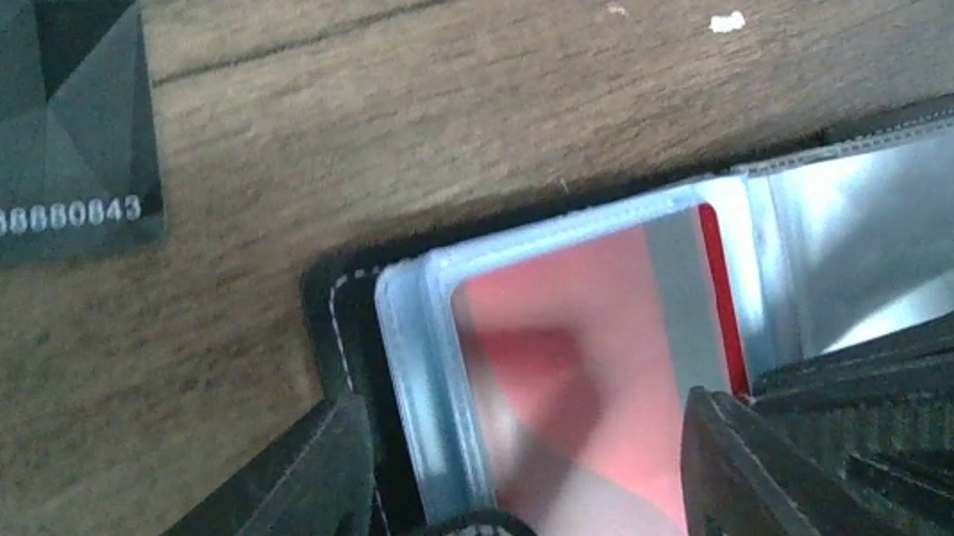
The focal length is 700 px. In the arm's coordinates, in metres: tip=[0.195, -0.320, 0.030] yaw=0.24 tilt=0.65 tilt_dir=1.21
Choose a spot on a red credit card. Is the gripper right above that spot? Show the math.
Red credit card: at (590, 336)
Going straight down, the gripper lands at: (491, 413)
Offset right in the image ≈ 0.017 m
Offset up in the image ≈ 0.010 m
Image right, in the arm's axes = (cos(yaw), sin(yaw)) = (cos(0.24), sin(0.24)) = (0.971, 0.238)
Image up, in the arm's axes = (-sin(yaw), cos(yaw)) = (-0.238, 0.971)
Move = offset right × image right + offset up × image up = 0.017 × (0.971, 0.238) + 0.010 × (-0.238, 0.971) = (0.014, 0.014) m
Goal = tip + move = (0.195, -0.320) + (0.014, 0.014) = (0.209, -0.306) m
Distance to move = √(0.014² + 0.014²) = 0.01980 m
Lined up (within 0.02 m)? 0.01980 < 0.02, so yes
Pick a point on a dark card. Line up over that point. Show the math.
Dark card: at (49, 129)
Going straight down, the gripper lands at: (491, 413)
Offset right in the image ≈ -0.062 m
Offset up in the image ≈ 0.042 m
Image right, in the arm's axes = (cos(yaw), sin(yaw)) = (cos(0.24), sin(0.24)) = (0.971, 0.238)
Image up, in the arm's axes = (-sin(yaw), cos(yaw)) = (-0.238, 0.971)
Move = offset right × image right + offset up × image up = -0.062 × (0.971, 0.238) + 0.042 × (-0.238, 0.971) = (-0.070, 0.026) m
Goal = tip + move = (0.195, -0.320) + (-0.070, 0.026) = (0.125, -0.294) m
Distance to move = √((-0.070)² + 0.026²) = 0.075 m
Already lined up (within 0.02 m)? 0.075 ≥ 0.02, so no
